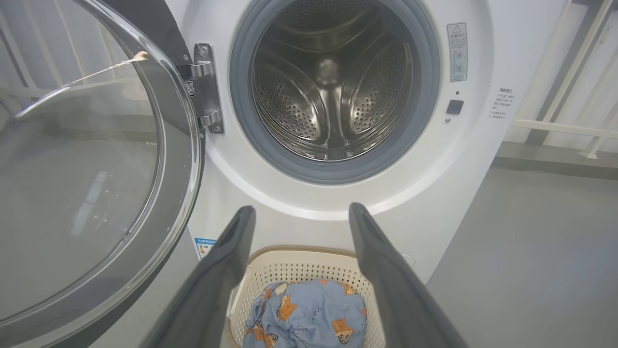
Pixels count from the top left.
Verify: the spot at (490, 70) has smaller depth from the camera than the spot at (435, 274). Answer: yep
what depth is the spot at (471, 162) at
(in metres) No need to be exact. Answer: 0.40 m
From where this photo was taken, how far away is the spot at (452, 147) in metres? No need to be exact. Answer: 0.40 m
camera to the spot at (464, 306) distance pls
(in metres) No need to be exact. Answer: 0.55 m
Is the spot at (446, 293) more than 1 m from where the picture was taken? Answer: nope
